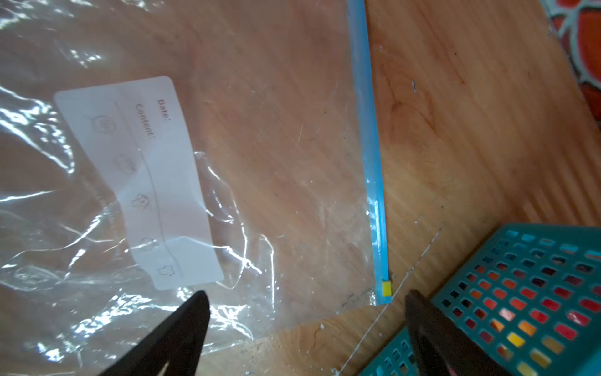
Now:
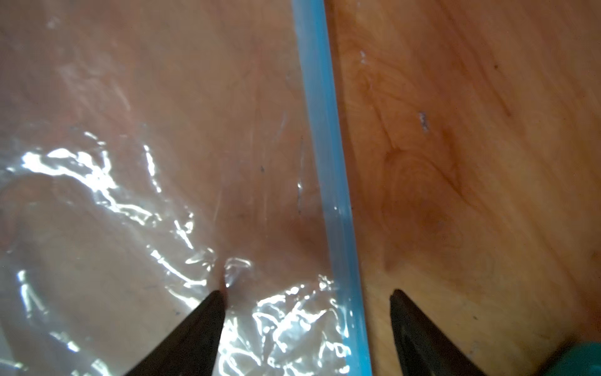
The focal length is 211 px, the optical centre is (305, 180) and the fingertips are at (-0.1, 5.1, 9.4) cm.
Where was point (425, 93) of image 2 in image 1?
[415, 69]
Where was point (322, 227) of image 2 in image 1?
[357, 147]
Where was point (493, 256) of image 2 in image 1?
[453, 169]
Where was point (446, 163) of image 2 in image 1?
[426, 111]
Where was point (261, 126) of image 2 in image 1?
[326, 88]
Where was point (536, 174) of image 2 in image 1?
[479, 120]
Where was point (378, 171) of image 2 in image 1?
[387, 115]
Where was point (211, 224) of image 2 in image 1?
[297, 143]
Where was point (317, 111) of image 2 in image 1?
[356, 79]
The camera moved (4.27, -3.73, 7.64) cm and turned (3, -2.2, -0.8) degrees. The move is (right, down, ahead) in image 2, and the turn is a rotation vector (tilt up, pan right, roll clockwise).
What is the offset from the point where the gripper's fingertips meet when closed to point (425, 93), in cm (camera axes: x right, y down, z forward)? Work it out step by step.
Match in image 1: (415, 69)
Lens distortion: small, but non-square pixels can throw off triangulation
Depth by eye ≈ 10.2 cm
Right of the camera ≈ 5.8 cm
Down from the camera ≈ -3.9 cm
Offset = (right, down, depth) − fingertips = (5.8, -3.9, 10.2) − (-0.1, 5.1, 9.4) = (5.9, -9.0, 0.8) cm
Would the fingertips close on that exact spot? no
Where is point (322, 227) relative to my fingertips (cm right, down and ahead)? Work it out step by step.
Match in image 1: (357, 147)
Lens distortion: small, but non-square pixels can throw off triangulation
Depth by eye ≈ 10.2 cm
Right of the camera ≈ 0.8 cm
Down from the camera ≈ 2.1 cm
Offset = (right, down, depth) − fingertips = (0.8, 2.1, 10.2) − (-0.1, 5.1, 9.4) = (0.9, -3.0, 0.8) cm
Would the fingertips close on that exact spot? no
